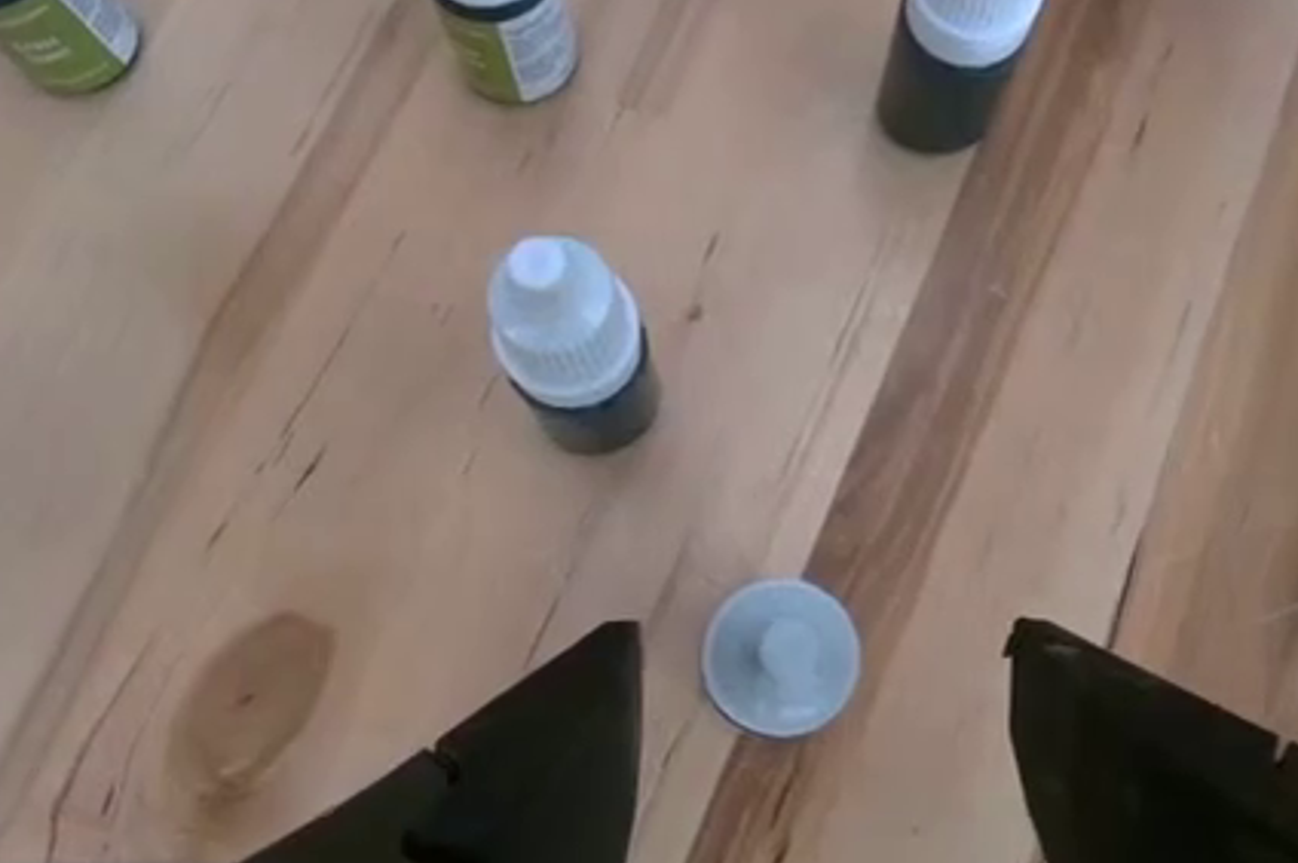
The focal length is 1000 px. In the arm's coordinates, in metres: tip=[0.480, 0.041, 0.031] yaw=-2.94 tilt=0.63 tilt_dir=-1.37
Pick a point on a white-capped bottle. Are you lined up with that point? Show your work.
White-capped bottle: pixel (782, 659)
Spot straight below the gripper: (837, 657)
Offset right in the picture ~ -0.006 m
Offset up in the picture ~ -0.001 m
Picture right, in the arm's axes = (cos(yaw), sin(yaw)) = (cos(-2.94), sin(-2.94)) = (-0.980, -0.200)
Picture up, in the arm's axes = (-sin(yaw), cos(yaw)) = (0.200, -0.980)
Move = offset right * picture right + offset up * picture up = -0.006 * (-0.980, -0.200) + (-0.001) * (0.200, -0.980) = (0.006, 0.002) m
Target = tip + move = (0.480, 0.041) + (0.006, 0.002) = (0.486, 0.043) m
Length of the move = sqrt(0.006**2 + 0.002**2) = 0.006 m
Lined up (within 0.02 m)? 0.006 < 0.02, so yes
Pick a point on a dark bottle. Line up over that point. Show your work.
Dark bottle: pixel (573, 335)
Spot straight below the gripper: (837, 657)
Offset right in the picture ~ -0.029 m
Offset up in the picture ~ 0.034 m
Picture right, in the arm's axes = (cos(yaw), sin(yaw)) = (cos(-2.94), sin(-2.94)) = (-0.980, -0.200)
Picture up, in the arm's axes = (-sin(yaw), cos(yaw)) = (0.200, -0.980)
Move = offset right * picture right + offset up * picture up = -0.029 * (-0.980, -0.200) + 0.034 * (0.200, -0.980) = (0.035, -0.028) m
Target = tip + move = (0.480, 0.041) + (0.035, -0.028) = (0.515, 0.013) m
Length of the move = sqrt(0.035**2 + (-0.028)**2) = 0.045 m
Lined up before the move (within 0.02 m)? 0.045 >= 0.02, so no
